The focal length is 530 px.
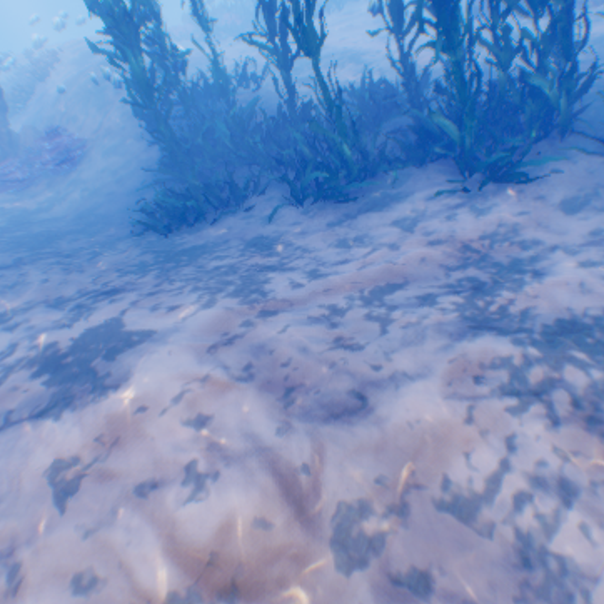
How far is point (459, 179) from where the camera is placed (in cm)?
833

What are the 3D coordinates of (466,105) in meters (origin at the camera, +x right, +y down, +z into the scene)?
(2.40, -2.89, 7.64)

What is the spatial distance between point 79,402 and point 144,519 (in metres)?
1.33

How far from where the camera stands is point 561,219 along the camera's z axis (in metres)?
6.79

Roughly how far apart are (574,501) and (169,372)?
3.31 m

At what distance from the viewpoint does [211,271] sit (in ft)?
23.9

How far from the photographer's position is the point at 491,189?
25.7 ft

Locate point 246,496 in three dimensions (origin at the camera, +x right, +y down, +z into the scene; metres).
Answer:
(-0.41, 1.39, 3.98)

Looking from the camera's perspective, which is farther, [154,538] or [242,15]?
[242,15]

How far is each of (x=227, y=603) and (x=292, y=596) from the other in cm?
43

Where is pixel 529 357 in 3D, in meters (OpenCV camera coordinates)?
(1.98, 0.47, 4.70)

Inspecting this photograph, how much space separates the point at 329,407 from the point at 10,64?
26024 mm

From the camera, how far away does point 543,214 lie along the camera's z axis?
22.9 feet

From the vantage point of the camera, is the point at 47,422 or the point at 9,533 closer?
the point at 9,533

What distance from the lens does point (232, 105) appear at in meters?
12.1

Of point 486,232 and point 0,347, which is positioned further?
point 486,232

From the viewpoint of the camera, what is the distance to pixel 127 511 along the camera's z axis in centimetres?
401

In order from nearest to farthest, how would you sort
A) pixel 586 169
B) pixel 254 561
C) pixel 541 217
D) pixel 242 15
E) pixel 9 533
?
1. pixel 254 561
2. pixel 9 533
3. pixel 541 217
4. pixel 586 169
5. pixel 242 15

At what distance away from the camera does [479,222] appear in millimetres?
7197

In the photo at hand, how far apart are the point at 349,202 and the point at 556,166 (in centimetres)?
315

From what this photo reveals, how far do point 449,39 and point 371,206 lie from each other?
2627mm

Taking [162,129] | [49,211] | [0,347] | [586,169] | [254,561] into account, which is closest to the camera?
[254,561]

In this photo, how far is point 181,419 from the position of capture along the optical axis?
4389mm
